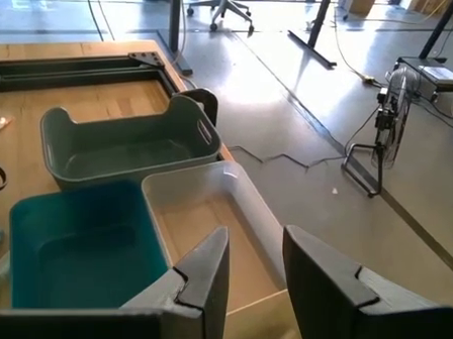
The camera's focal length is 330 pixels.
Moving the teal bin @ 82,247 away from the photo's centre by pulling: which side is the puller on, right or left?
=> left
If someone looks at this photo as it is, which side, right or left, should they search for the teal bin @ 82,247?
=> left
